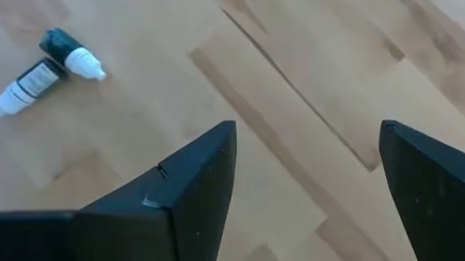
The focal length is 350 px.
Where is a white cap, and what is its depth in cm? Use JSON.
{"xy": [82, 62], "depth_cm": 23.5}
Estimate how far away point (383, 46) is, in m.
0.28
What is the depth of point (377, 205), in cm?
24.8
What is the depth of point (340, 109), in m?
0.26
